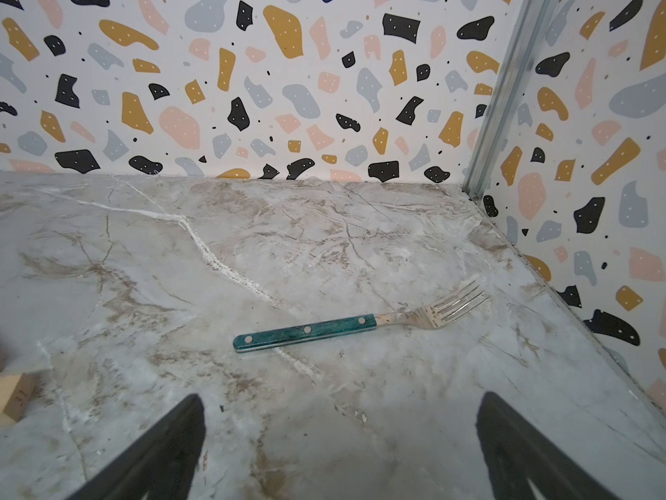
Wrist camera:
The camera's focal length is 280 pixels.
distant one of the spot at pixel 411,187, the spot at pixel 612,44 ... spot at pixel 411,187
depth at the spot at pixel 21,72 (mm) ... 392
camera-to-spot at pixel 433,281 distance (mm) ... 292
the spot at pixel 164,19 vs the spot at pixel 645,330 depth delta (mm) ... 109
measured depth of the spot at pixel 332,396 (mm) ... 199
